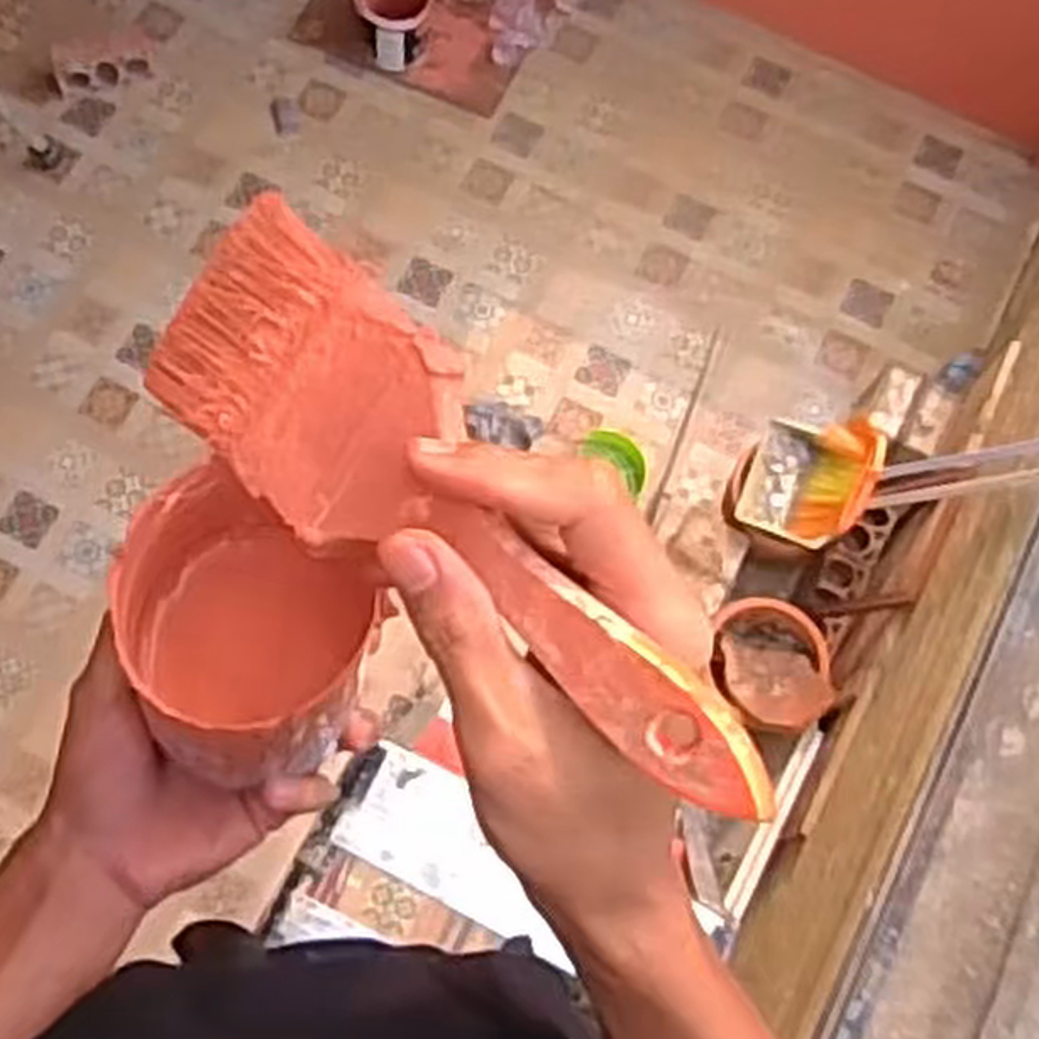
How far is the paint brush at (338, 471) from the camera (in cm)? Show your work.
Edges: (193, 283), (774, 810)
Actual size across the line of sight ~ 19.5 cm
Size in pixels = sqrt((774 - 193)**2 + (810 - 283)**2) = 784 px
Focal length ~ 1320 px
Depth = focal length * actual size / size in pixels = 1320 * 19.5 / 784 = 32.8 cm
